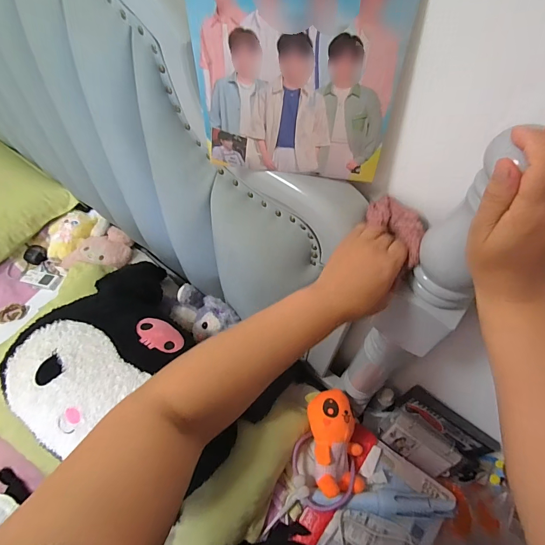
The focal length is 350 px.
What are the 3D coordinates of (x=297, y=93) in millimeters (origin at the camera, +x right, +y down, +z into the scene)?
(26, -187, 362)

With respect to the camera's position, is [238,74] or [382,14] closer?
[382,14]

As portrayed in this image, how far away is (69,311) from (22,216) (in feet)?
1.824

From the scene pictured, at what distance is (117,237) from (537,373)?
1099mm

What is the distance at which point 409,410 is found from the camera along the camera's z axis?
2.617 ft

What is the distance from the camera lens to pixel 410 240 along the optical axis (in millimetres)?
378

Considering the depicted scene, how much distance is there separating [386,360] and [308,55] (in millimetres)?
475

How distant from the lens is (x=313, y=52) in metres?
0.330

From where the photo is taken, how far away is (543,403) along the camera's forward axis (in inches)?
9.91

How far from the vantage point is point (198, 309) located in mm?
877

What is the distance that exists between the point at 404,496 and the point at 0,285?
121.5 centimetres

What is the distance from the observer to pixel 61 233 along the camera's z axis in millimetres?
1093

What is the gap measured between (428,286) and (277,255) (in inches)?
10.04

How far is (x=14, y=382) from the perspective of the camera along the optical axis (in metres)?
0.619

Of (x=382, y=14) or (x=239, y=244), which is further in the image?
(x=239, y=244)

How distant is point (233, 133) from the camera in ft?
1.355

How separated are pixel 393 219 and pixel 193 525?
65.6cm

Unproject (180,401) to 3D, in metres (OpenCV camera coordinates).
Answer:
(-0.080, 0.112, 0.302)

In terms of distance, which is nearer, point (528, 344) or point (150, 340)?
point (528, 344)

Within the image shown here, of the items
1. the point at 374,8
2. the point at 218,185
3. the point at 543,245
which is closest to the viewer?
the point at 543,245

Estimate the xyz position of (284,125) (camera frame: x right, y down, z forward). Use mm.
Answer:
(14, -166, 391)

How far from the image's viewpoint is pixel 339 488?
0.727 meters

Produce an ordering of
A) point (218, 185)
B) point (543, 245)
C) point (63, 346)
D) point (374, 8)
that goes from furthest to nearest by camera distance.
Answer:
1. point (63, 346)
2. point (218, 185)
3. point (374, 8)
4. point (543, 245)
